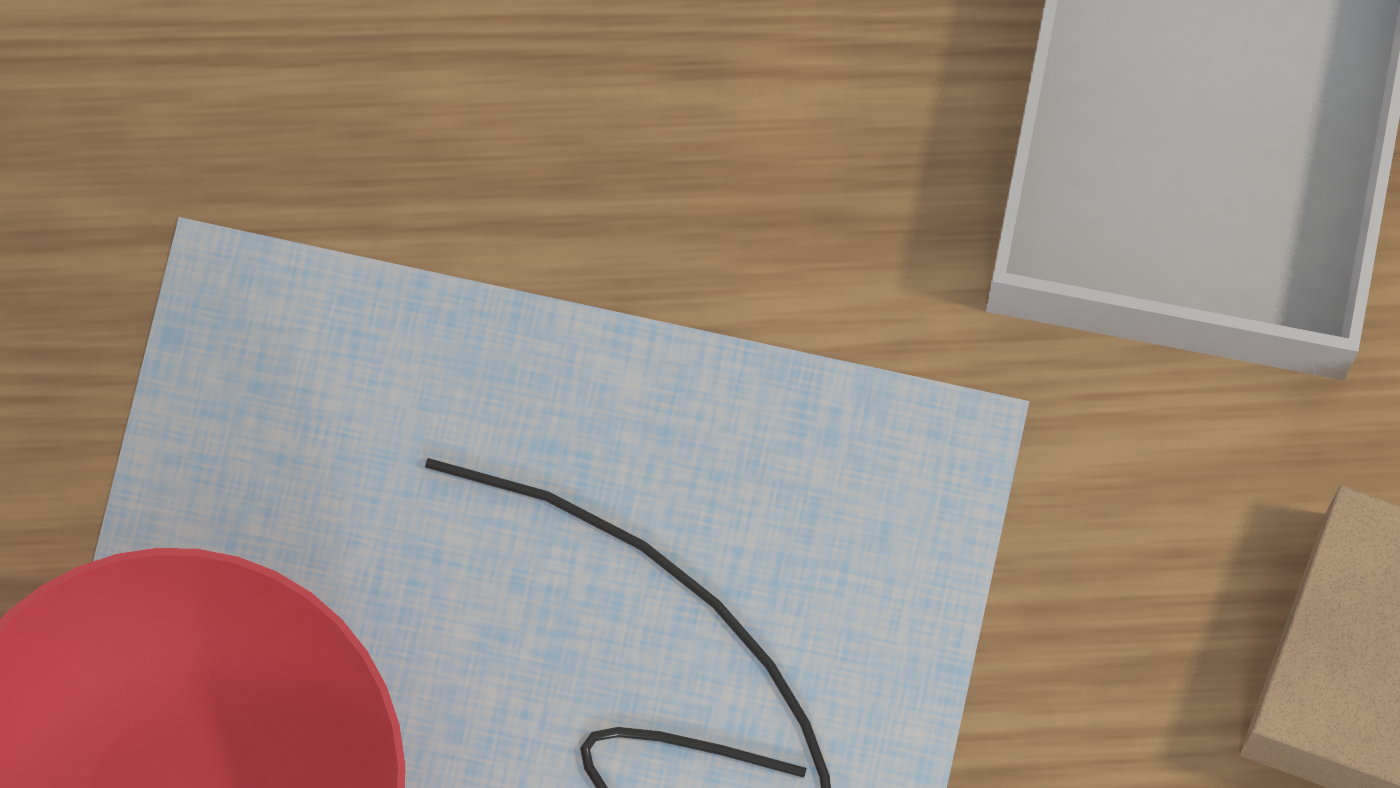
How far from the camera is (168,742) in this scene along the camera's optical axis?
2.437 m

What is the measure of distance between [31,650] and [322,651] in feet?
0.382

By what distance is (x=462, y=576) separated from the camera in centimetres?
245.8

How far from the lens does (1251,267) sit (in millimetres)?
2488

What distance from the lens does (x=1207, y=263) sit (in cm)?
248.8

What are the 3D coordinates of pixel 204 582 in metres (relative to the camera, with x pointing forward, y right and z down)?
(2.407, -0.198, 0.075)

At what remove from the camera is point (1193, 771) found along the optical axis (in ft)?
8.015

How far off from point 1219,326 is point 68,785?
50.1cm

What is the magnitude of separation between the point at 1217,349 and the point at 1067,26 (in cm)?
15.3

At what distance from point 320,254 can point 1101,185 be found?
0.325 metres

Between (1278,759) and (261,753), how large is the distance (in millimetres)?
411

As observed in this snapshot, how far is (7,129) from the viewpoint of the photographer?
2.500m

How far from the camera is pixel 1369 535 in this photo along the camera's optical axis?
2.408 metres

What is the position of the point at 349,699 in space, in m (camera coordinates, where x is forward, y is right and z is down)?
(2.407, -0.140, 0.122)

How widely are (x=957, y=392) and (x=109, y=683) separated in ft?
1.204

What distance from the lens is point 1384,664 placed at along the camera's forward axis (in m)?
2.396

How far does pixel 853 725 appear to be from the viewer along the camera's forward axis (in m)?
2.445

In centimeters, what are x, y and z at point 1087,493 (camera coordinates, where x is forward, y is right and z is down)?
(246.9, 15.9, 4.1)
